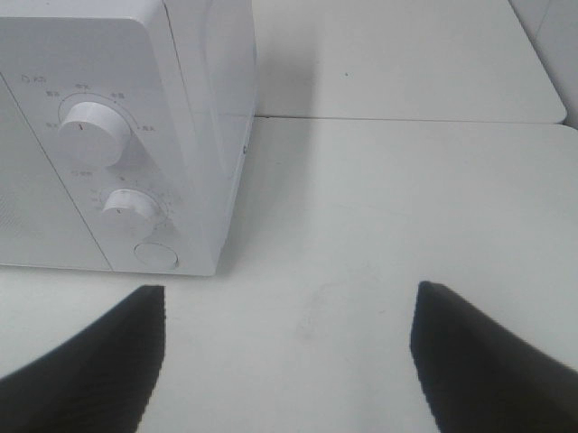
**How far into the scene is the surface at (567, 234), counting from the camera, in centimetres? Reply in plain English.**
From the viewpoint of this photo, the surface at (567, 234) is 44.0 cm away.

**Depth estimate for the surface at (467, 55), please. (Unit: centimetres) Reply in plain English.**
The depth of the surface at (467, 55) is 65.1 cm.

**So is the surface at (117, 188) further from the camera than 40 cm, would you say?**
no

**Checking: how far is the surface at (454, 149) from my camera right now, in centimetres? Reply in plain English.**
In this image, the depth of the surface at (454, 149) is roughly 52.4 cm.

